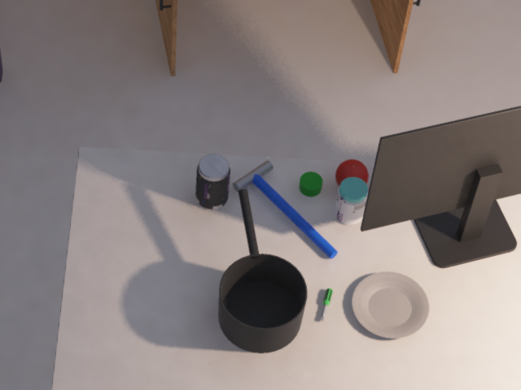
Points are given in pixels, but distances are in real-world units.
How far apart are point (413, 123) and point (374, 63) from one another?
0.268 m

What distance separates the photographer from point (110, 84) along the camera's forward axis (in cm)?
477.3

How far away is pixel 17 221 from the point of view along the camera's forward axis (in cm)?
444.9

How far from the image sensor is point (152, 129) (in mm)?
4679

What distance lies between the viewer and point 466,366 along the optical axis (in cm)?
342.0

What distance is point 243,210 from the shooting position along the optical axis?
3466mm

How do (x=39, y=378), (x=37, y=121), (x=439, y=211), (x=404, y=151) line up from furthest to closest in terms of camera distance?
(x=37, y=121) → (x=39, y=378) → (x=439, y=211) → (x=404, y=151)

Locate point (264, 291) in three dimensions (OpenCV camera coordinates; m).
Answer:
(0.010, 0.226, 3.495)

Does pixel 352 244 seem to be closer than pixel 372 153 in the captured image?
Yes

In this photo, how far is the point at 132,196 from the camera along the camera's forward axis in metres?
3.630

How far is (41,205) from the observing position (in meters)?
4.486

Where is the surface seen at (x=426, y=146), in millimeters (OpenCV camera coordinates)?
(361, -106, 3253)

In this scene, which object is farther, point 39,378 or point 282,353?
point 39,378

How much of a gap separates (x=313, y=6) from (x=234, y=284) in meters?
1.777

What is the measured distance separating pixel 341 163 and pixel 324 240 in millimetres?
210

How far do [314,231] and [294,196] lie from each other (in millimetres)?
129

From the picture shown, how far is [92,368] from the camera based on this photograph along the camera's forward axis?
132.02 inches
